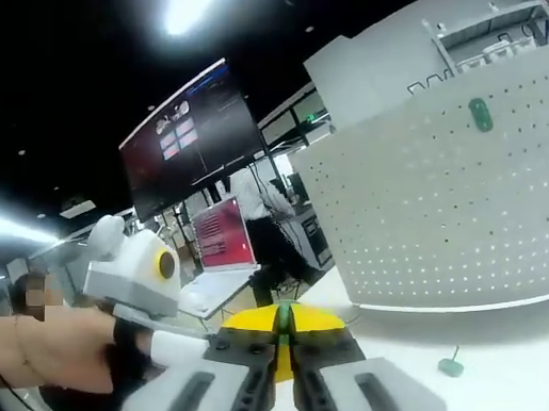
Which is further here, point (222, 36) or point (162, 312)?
point (222, 36)

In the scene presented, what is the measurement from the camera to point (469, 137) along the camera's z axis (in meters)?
0.199

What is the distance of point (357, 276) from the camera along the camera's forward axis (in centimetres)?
43.0

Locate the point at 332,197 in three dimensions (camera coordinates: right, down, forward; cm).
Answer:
(10.7, -1.5, 41.1)

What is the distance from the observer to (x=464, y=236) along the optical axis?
0.243m

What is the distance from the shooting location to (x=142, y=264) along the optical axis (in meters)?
0.139

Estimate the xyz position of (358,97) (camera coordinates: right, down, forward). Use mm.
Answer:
(1059, -1366, 2478)

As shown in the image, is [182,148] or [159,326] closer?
[159,326]

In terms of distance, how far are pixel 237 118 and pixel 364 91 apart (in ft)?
8.121

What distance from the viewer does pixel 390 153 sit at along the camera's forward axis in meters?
0.297

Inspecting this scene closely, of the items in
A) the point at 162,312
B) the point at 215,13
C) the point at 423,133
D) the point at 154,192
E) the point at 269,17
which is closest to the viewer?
the point at 162,312

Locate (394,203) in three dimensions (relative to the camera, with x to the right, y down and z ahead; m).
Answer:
(0.190, -0.002, 0.321)

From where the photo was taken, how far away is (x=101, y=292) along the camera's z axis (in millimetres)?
122

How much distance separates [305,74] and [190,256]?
4.059 m

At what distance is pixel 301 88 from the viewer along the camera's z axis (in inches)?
142.14

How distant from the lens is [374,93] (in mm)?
2330

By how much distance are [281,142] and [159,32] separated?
3.450 meters

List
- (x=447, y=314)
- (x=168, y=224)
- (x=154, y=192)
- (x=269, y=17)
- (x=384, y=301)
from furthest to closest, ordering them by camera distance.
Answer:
(x=168, y=224)
(x=269, y=17)
(x=154, y=192)
(x=384, y=301)
(x=447, y=314)

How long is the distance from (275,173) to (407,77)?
140.22 inches

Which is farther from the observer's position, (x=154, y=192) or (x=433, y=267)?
(x=154, y=192)

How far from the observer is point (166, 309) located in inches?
6.10

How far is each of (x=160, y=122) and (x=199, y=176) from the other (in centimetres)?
26.7

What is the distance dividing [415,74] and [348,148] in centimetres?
259.4
